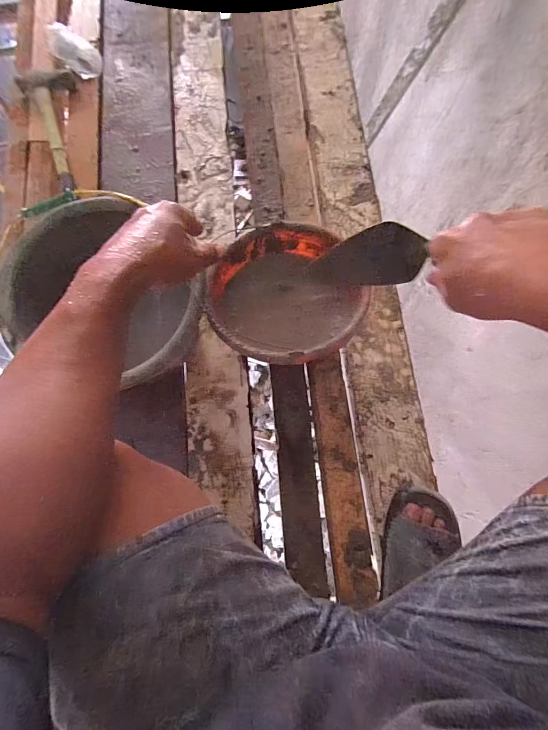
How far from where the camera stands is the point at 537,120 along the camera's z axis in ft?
2.888

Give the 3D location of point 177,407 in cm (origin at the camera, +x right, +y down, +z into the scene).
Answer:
(-17.1, 7.6, 65.9)

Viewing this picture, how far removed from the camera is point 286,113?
2.795 ft

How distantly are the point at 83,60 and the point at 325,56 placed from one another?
1.831 ft

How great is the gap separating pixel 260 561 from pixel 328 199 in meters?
0.705

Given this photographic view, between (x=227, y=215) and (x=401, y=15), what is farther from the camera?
(x=401, y=15)

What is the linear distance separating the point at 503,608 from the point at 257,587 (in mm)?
210

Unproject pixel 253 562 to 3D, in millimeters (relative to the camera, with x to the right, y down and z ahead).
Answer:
(-18, 182, 341)

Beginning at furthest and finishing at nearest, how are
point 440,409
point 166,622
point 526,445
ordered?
1. point 440,409
2. point 526,445
3. point 166,622

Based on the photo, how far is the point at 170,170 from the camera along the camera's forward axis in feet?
2.596

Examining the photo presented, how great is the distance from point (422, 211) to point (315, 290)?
1097mm

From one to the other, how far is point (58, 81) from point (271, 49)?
1.628ft

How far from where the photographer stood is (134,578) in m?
0.261

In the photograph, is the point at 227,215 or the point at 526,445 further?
the point at 526,445

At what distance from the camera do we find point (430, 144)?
137.4cm

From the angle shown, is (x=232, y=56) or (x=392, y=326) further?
(x=232, y=56)

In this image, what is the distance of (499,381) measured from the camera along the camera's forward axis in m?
1.143

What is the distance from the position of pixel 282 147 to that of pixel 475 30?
0.753 meters

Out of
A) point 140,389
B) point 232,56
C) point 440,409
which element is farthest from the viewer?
point 440,409

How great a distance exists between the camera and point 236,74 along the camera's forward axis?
0.867 meters

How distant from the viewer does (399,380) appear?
0.693 metres

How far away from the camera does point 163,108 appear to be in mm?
836

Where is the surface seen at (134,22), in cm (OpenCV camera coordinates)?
(-34.1, -84.1, 91.1)
